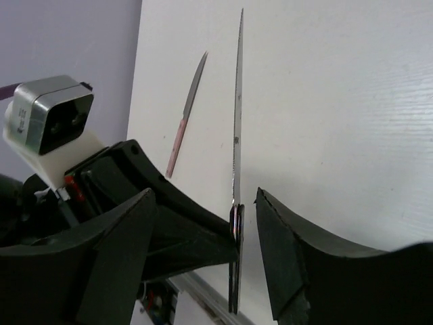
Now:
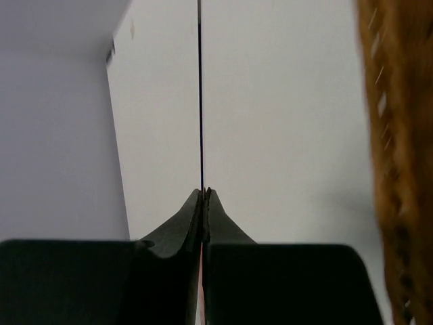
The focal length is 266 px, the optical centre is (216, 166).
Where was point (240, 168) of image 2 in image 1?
[305, 40]
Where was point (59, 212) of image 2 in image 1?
hidden
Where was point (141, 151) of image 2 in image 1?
[169, 61]
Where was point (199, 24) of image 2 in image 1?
out of view
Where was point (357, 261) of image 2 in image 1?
on the gripper
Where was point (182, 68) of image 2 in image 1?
out of view
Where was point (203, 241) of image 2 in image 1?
on the gripper
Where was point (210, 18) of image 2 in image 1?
out of view
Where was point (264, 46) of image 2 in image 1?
out of view
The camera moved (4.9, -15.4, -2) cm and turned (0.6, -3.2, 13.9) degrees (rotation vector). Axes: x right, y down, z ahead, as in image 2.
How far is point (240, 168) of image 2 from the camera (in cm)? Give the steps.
Same point in image 1: (305, 40)
Lens distortion: small
Corrected for the turn = (305, 40) rotated by (-0.6, 3.2, -13.9) degrees = (288, 22)
Shift in y = 22 - 168 = -146 px
Pixels from centre = 22 - 166 = -144 px
Depth = (focal length * move down - pixels from centre * move ahead) / shift = (266 * (-15.4) - (-144) * (-2)) / (-146) = (-4096.4 - 288) / (-146) = -4384.4 / (-146) = 30.0 cm
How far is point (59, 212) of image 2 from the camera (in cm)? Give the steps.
Same point in image 1: hidden, so can't triangulate
Depth by eye: about 73.0 cm
